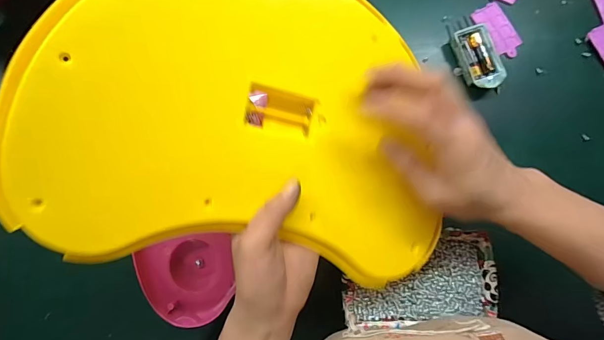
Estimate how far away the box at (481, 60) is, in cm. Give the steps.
Endpoints: (468, 26), (489, 89)
True size: about 7.7 cm
Size in pixels = sqrt((489 - 468)^2 + (89 - 26)^2) = 66 px
Focal length: about 340 px
Depth = focal length * true size / size in pixels = 340 * 7.7 / 66 = 39.7 cm
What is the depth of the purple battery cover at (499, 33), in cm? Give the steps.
Endpoints: (480, 8), (515, 56)
True size: about 7.1 cm
Size in pixels = sqrt((515 - 480)^2 + (56 - 8)^2) = 59 px
Depth = focal length * true size / size in pixels = 340 * 7.1 / 59 = 40.9 cm
